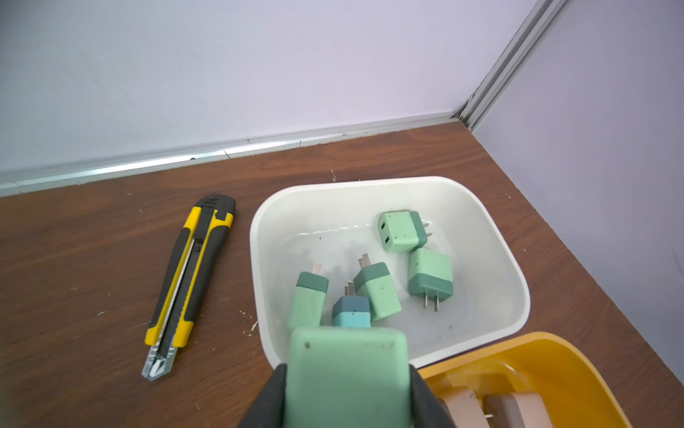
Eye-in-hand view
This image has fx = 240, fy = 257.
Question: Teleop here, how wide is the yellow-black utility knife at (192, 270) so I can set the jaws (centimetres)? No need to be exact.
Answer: 4 centimetres

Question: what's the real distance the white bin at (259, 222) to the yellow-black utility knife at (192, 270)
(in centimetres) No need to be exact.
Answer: 8 centimetres

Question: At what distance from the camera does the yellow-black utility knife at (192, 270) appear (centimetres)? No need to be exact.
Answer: 22 centimetres

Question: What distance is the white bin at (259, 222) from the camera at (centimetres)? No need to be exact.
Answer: 20 centimetres

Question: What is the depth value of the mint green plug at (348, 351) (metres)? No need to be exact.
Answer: 0.07 metres

